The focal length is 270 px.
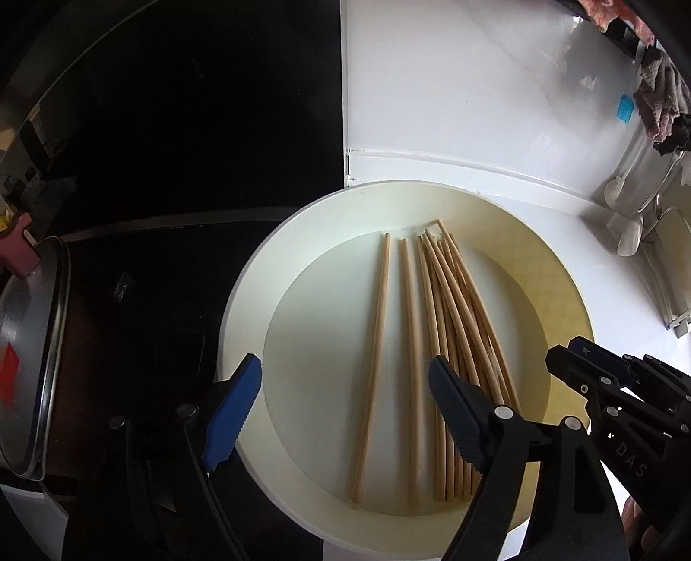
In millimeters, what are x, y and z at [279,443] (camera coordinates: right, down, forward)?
(-47, 110, 164)

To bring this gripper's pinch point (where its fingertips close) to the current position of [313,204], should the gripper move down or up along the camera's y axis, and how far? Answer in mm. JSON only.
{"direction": "up", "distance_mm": 104}

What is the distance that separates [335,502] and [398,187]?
0.851ft

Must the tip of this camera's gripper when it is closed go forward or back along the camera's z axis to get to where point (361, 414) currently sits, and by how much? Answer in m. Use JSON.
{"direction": "forward", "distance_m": 0.050}

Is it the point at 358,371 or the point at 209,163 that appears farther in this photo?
the point at 209,163

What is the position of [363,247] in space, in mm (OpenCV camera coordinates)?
(18, -42, 253)

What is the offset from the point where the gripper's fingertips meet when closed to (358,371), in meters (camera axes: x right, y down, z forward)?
(0.010, 0.028, 0.066)

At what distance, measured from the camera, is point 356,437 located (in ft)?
0.561

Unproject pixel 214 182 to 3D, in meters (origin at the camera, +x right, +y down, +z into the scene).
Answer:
(-0.152, -0.126, 0.265)

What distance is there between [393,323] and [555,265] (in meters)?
0.162

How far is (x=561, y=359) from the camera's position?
11.3cm

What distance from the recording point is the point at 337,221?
23.2 centimetres

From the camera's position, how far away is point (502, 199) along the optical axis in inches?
13.29

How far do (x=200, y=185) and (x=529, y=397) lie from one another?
1.351 feet

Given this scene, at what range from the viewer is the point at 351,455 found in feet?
0.539

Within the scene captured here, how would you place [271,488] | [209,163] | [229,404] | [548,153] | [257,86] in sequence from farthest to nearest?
[548,153]
[209,163]
[257,86]
[271,488]
[229,404]

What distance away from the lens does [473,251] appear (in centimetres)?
25.0

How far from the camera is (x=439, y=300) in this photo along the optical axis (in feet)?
0.721

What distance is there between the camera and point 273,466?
0.433 ft

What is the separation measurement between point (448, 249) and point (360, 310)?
108mm

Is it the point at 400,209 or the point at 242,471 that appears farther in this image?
the point at 400,209

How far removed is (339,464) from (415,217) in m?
0.229

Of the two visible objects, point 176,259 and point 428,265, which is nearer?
point 428,265

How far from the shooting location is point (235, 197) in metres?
0.287

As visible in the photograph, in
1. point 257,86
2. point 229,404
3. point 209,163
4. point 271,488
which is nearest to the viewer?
point 229,404

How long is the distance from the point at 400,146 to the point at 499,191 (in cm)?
16.8

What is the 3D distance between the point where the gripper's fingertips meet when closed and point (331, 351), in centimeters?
7.6
